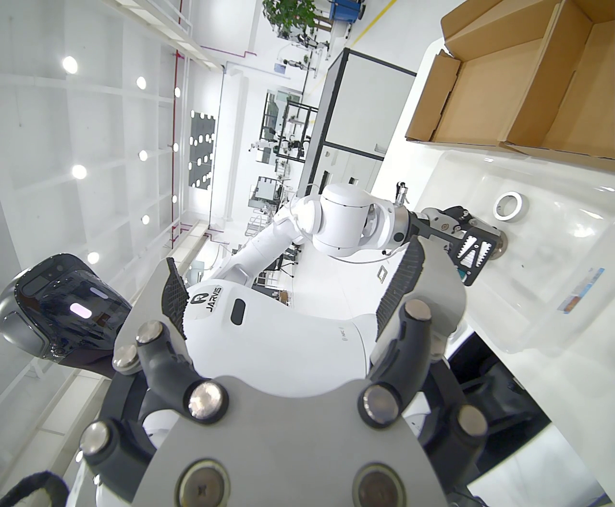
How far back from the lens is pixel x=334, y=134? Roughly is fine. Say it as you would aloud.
one hundred centimetres

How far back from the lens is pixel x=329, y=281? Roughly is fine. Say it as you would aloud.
three hundred fifty-seven centimetres

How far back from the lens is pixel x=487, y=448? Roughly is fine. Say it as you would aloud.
fifty-seven centimetres

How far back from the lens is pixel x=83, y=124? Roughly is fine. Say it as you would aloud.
three hundred thirty-five centimetres

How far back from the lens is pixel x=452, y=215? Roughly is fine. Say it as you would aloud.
thirty-four centimetres

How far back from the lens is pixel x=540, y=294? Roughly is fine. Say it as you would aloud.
twenty-nine centimetres

